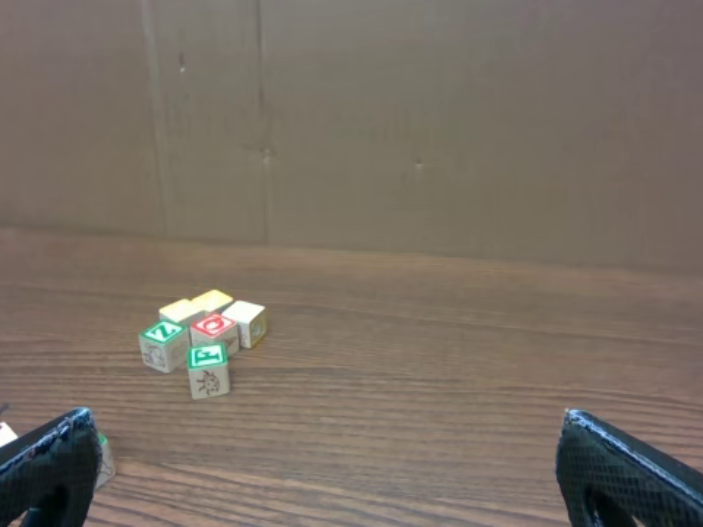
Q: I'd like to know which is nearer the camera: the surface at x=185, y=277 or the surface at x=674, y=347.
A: the surface at x=674, y=347
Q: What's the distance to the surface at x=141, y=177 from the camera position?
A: 64.0 cm
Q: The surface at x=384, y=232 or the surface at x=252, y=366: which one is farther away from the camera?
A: the surface at x=384, y=232
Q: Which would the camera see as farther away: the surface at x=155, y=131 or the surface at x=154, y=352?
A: the surface at x=155, y=131
